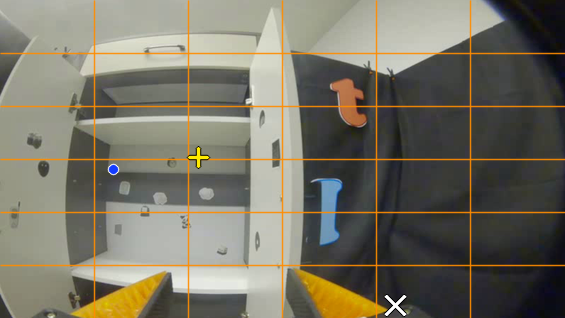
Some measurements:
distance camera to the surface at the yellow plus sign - 73.2 centimeters
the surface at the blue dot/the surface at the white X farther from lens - the surface at the white X
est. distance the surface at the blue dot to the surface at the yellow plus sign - 31.7 centimeters
